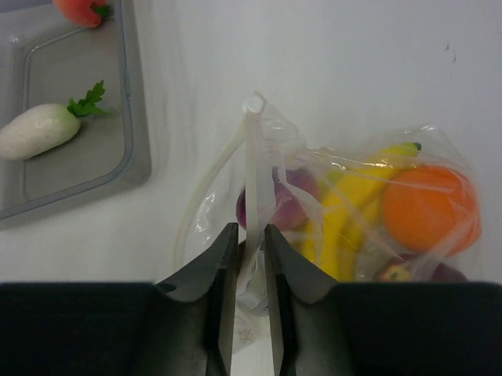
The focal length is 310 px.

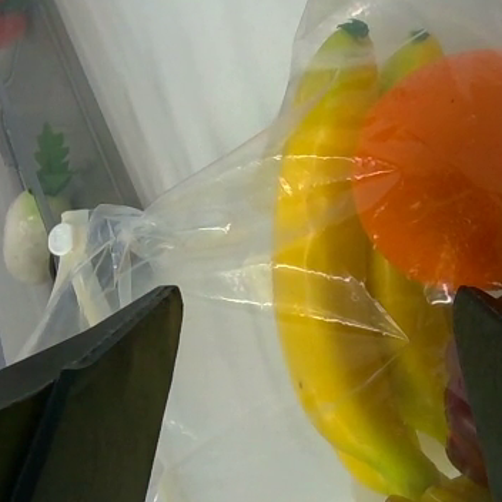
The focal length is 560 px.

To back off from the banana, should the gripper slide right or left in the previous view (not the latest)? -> Left
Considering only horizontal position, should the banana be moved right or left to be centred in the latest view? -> Left
